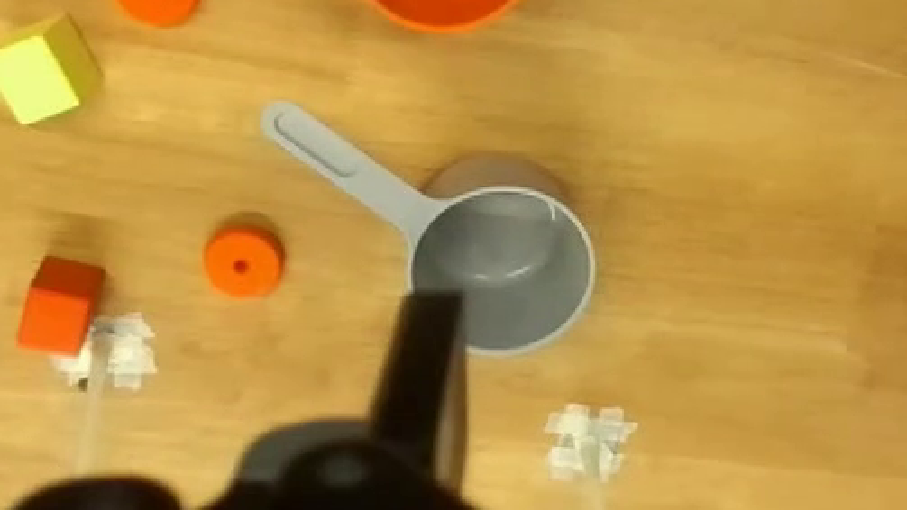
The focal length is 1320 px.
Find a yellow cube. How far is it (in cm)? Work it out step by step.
Pixel: (45, 67)
Edge pixels: (0, 92), (87, 48)
Size in the image = sqrt((87 - 0)^2 + (92 - 48)^2) = 97 px
Actual size ≈ 4.0 cm
Depth = focal length * actual size / size in the image = 1320 * 4.0 / 97 = 54.4 cm
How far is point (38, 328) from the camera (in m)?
0.599
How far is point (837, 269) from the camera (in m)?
0.689
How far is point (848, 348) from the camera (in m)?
0.710
